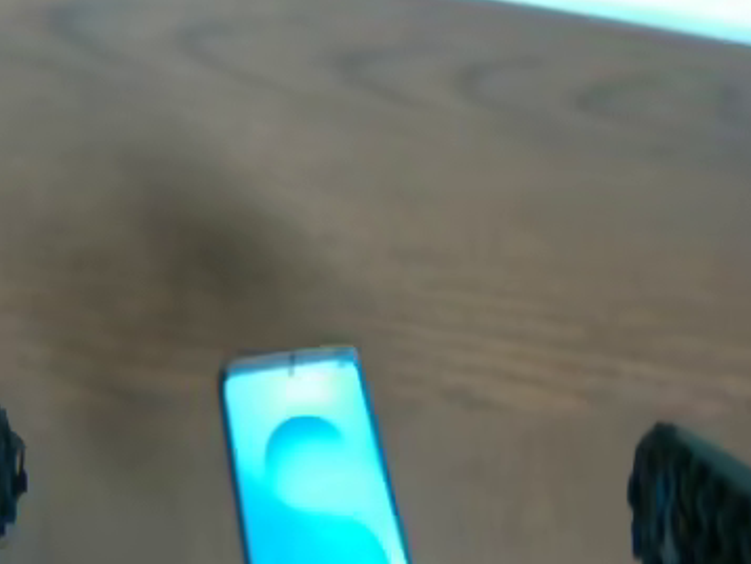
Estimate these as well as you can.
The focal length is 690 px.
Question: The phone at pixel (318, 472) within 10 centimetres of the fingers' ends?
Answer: No.

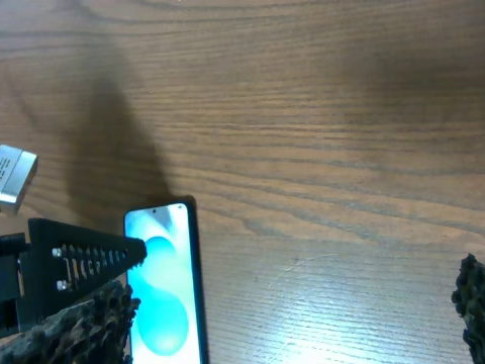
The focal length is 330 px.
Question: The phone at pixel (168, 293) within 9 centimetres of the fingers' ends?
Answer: No.

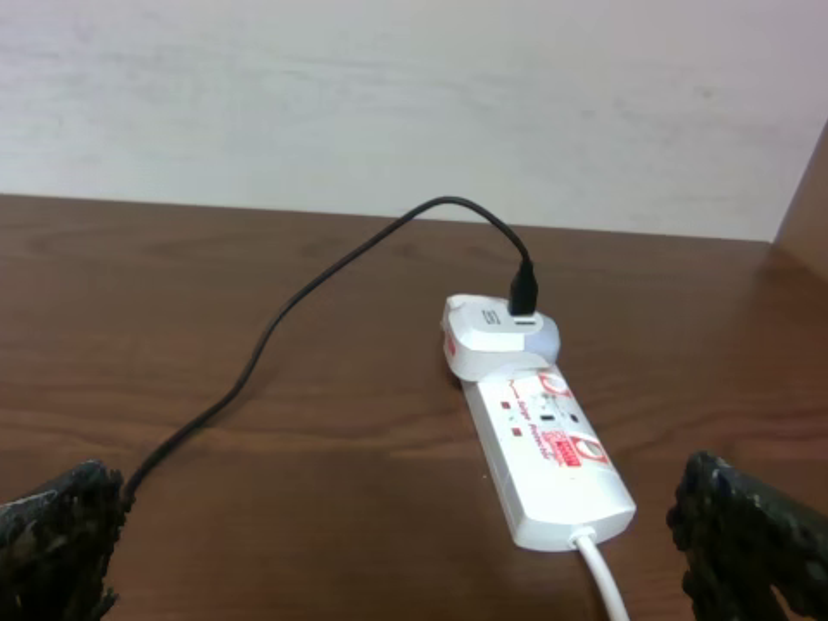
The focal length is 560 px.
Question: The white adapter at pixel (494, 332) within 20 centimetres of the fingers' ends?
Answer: No.

